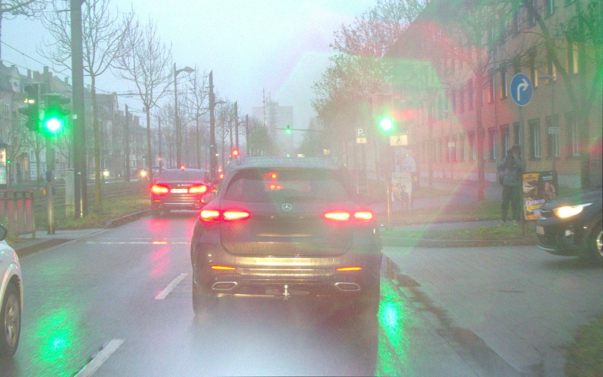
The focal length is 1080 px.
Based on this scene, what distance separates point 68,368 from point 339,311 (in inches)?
103

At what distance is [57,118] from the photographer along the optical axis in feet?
81.0

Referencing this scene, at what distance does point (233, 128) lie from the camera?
31.3ft

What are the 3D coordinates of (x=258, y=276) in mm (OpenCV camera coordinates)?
(-373, 821, 9685)

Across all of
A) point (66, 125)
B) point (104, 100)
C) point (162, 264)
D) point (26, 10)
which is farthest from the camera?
point (104, 100)

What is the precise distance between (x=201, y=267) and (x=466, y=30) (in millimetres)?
11051

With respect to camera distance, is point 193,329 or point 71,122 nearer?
point 193,329

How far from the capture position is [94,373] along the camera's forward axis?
7940 millimetres

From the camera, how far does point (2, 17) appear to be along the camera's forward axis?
72.0ft

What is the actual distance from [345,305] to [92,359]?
2.34 meters

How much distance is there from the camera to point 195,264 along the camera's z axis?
31.7ft

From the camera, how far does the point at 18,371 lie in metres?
7.67

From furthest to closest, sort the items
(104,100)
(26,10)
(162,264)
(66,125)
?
(104,100), (66,125), (26,10), (162,264)

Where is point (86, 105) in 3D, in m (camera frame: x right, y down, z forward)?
(-5.62, -2.07, 28.44)

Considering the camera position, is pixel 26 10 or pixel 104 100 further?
pixel 104 100

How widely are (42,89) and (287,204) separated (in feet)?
52.5

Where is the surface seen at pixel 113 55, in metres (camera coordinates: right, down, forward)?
(-5.79, -3.99, 33.47)

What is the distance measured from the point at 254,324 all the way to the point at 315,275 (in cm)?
69

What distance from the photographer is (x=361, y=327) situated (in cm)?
966

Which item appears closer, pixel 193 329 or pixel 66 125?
pixel 193 329

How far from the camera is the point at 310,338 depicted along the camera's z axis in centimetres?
964

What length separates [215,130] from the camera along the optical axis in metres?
9.69

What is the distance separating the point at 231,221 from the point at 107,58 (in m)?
24.3
